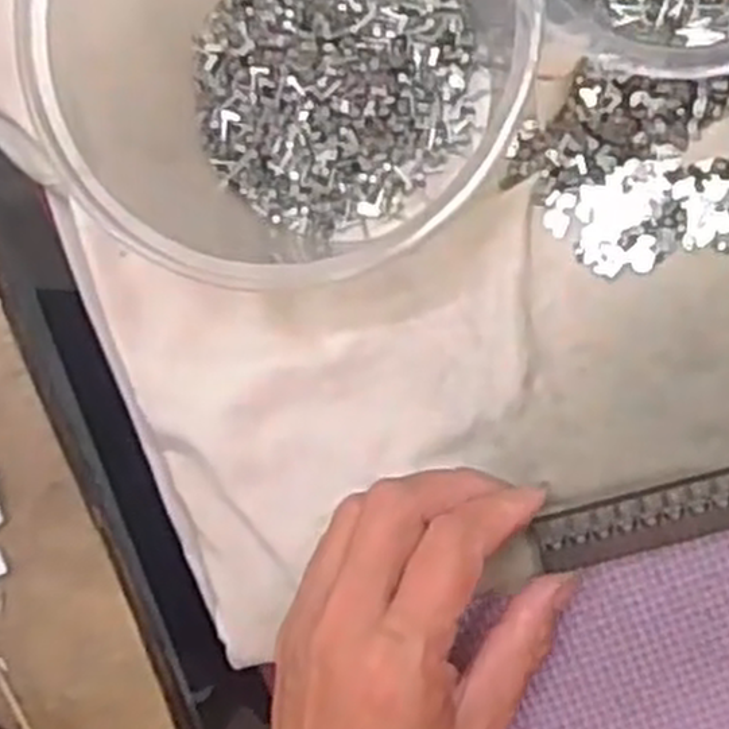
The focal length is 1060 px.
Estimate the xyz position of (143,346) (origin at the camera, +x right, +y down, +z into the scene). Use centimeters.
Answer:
(-7.4, -0.5, 37.5)

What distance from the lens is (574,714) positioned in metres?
0.353

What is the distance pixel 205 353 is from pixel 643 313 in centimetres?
14.8

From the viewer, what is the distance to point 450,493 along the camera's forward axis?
0.316m

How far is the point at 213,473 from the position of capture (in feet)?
1.226

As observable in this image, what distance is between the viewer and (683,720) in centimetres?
34.6

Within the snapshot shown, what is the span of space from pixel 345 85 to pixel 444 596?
0.568ft

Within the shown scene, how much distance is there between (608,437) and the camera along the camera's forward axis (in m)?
0.345

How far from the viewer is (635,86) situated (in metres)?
0.340

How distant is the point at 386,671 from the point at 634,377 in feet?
0.423

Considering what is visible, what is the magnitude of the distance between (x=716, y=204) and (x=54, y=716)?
27.8 cm

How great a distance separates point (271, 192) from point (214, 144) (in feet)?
0.081

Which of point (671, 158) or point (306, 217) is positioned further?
point (306, 217)

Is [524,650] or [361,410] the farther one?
[361,410]

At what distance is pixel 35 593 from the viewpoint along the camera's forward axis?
36.6cm

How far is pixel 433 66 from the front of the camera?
0.360m

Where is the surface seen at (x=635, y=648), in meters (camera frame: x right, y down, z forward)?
(0.093, 0.097, 0.349)

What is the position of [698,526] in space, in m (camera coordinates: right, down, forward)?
(0.109, 0.053, 0.334)

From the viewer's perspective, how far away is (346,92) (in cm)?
36.1

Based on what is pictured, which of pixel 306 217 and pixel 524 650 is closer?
pixel 524 650

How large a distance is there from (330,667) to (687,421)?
0.460 feet
